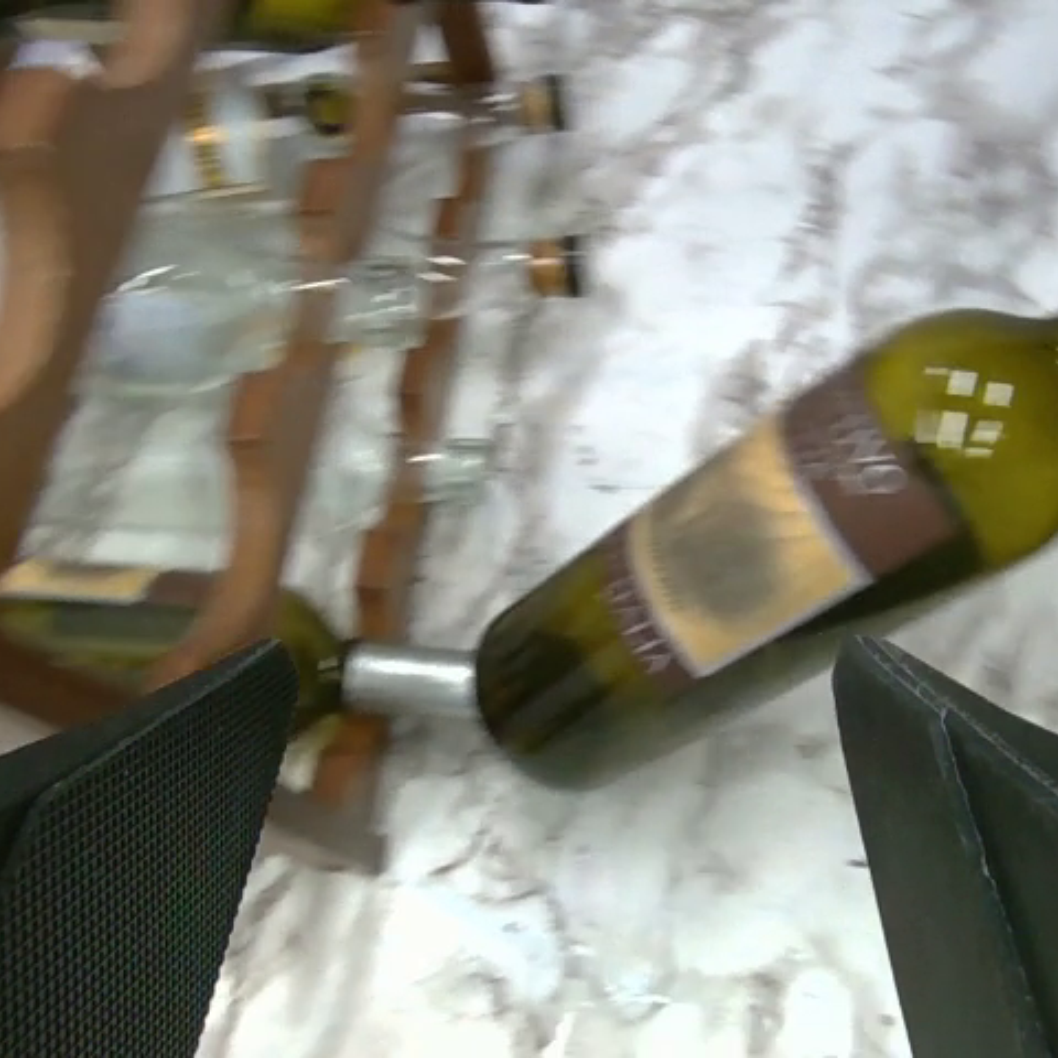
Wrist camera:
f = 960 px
What does the tan label at pixel (810, 508) measure across?
A: 1.9 cm B: 5.2 cm C: 3.2 cm
Answer: B
the depth at the wine bottle at pixel (907, 479)?
A: 24.2 cm B: 8.7 cm C: 14.5 cm
Answer: A
What distance is there between the wine bottle at pixel (907, 479) and the tan label at pixel (810, 508)?
A: 4.6 cm B: 0.8 cm C: 1.4 cm D: 2.6 cm
Answer: D
What is the length of the tan label at pixel (810, 508) at its widest or tallest, whichever is longer?
A: 17.3 cm B: 9.9 cm
Answer: B
